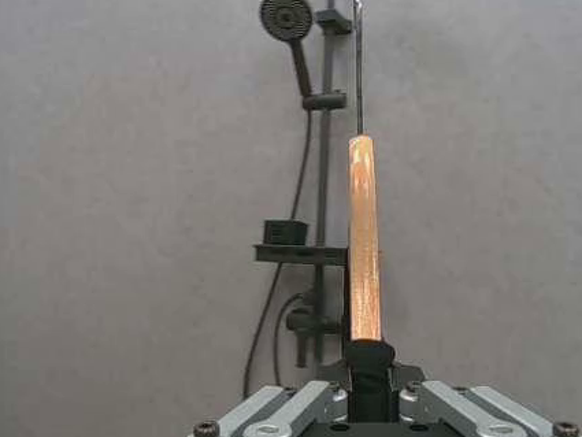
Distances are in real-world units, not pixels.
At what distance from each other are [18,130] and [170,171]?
61.0cm

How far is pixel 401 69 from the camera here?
106.6cm

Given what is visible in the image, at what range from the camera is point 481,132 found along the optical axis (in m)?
0.979

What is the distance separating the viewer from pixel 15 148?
160.9cm

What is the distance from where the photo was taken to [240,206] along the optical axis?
1.241 meters

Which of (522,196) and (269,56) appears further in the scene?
(269,56)

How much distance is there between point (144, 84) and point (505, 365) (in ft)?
3.889

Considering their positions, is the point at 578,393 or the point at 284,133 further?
the point at 284,133

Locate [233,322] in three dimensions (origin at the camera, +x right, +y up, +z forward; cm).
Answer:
(-14.1, -26.7, 123.5)

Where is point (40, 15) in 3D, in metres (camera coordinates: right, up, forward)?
(-0.766, 0.628, 1.579)

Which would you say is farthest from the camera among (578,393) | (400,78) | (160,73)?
(160,73)

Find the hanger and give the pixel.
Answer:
[364, 229]

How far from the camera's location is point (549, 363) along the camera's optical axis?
2.921 feet

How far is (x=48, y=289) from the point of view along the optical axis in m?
1.523

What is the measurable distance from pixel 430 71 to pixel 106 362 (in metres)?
1.187

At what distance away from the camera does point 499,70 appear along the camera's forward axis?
38.17 inches

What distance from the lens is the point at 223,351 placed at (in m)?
1.245

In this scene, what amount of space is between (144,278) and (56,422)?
0.562 metres
